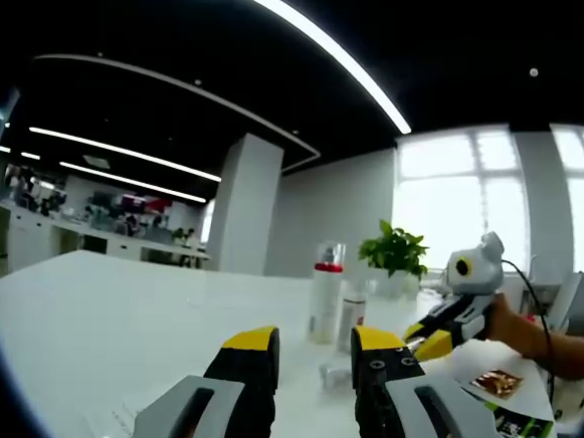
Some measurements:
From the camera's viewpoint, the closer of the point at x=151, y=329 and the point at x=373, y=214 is the point at x=151, y=329.
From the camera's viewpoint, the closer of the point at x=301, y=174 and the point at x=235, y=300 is the point at x=235, y=300.
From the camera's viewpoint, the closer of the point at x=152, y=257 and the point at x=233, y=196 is the point at x=152, y=257.
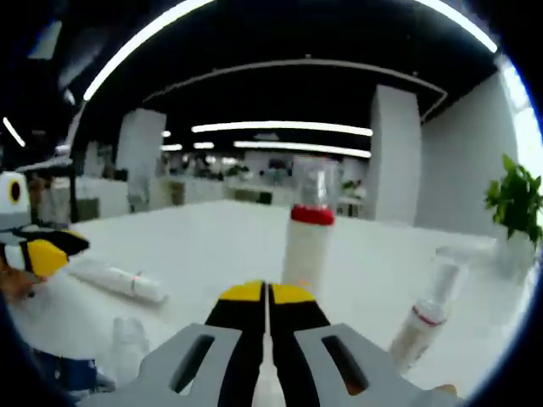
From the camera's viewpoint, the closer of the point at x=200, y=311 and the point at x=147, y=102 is the point at x=200, y=311.
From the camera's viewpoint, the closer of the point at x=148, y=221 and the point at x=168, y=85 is the point at x=148, y=221.
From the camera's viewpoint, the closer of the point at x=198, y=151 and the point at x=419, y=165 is the point at x=419, y=165.
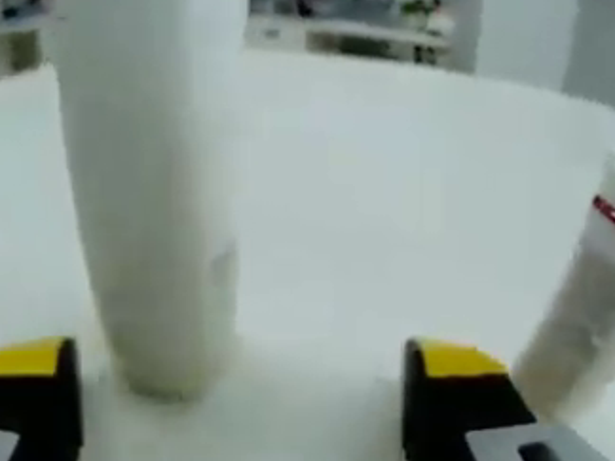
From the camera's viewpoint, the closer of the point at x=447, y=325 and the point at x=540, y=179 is the point at x=447, y=325.
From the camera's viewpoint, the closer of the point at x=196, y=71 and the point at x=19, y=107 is the point at x=196, y=71.
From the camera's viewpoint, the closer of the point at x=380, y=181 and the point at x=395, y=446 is the point at x=395, y=446.
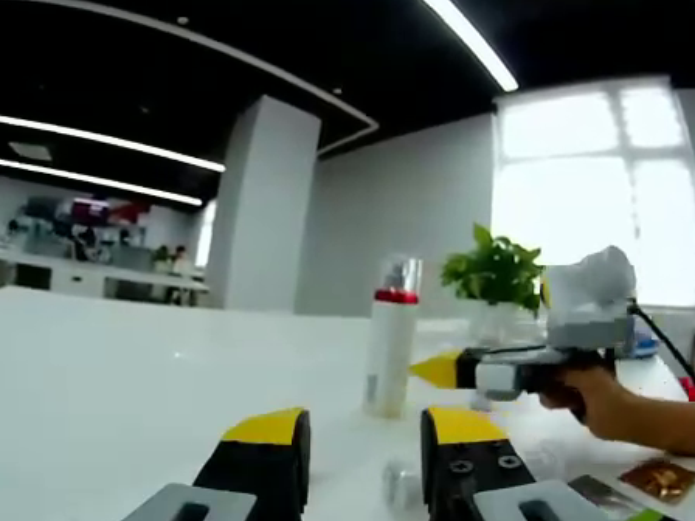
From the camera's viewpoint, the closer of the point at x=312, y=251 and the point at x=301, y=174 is the point at x=301, y=174.
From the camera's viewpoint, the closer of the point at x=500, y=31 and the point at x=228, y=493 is the point at x=228, y=493.
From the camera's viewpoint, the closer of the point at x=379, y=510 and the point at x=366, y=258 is the point at x=379, y=510.
